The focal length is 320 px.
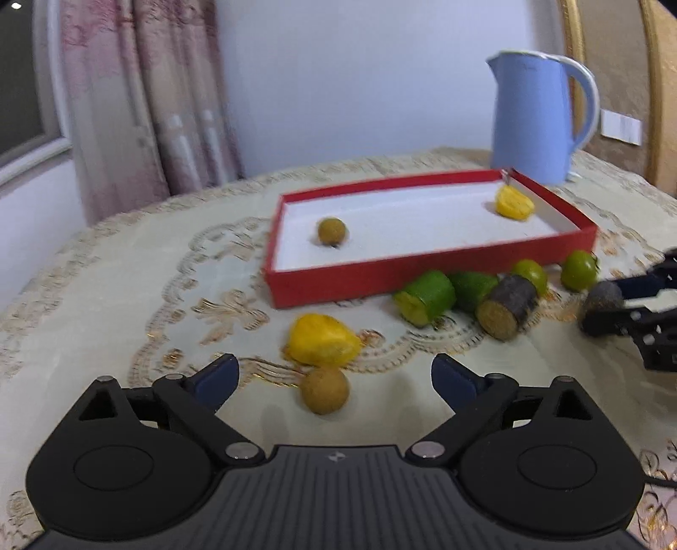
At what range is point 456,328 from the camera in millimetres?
211

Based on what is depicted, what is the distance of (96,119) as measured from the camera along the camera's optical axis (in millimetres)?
584

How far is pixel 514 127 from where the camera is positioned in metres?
0.425

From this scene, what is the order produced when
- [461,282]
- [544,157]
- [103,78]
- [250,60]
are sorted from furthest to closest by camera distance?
[250,60]
[103,78]
[544,157]
[461,282]

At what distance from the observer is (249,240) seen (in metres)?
0.367

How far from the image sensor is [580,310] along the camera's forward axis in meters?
0.183

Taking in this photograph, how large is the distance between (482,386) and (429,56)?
45.55 inches

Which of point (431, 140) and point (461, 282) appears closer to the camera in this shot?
point (461, 282)

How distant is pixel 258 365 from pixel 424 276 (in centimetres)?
12.9

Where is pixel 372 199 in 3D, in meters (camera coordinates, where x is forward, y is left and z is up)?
(0.392, -0.046, 0.104)

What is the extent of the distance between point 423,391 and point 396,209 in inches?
10.05

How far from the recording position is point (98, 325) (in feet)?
0.856

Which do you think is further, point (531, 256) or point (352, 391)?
point (531, 256)

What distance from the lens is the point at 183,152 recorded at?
80.5 cm

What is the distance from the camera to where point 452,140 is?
104.2 cm

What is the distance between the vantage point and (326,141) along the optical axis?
3.811 feet

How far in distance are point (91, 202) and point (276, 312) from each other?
85.9 cm

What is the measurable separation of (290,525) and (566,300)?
0.869ft

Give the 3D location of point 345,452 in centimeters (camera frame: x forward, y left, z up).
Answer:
(6.1, -0.2, -3.7)

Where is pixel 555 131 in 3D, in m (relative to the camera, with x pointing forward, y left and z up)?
(0.394, -0.369, 0.251)

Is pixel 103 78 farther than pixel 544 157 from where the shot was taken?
Yes

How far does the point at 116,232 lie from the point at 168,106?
1.607ft

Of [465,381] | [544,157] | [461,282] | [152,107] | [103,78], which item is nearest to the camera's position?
[465,381]
